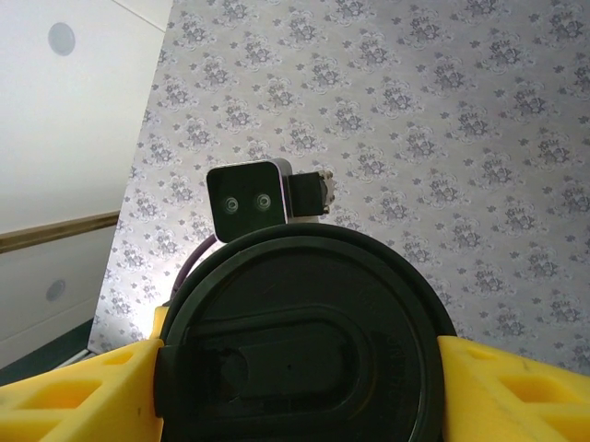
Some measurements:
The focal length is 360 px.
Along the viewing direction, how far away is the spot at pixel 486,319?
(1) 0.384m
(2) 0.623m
(2) 0.623m
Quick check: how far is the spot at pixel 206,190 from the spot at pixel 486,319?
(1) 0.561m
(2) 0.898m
(1) 0.561m
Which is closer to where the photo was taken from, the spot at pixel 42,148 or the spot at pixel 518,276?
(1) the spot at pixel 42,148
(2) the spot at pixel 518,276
(2) the spot at pixel 518,276
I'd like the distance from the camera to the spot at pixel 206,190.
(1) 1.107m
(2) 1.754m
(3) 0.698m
(3) 0.698m
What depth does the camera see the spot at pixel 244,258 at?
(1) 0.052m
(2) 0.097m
(2) 0.097m
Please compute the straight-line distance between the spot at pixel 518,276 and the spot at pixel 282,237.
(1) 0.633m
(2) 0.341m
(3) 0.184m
(1) 0.633m
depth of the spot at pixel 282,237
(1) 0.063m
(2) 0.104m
(2) 0.104m
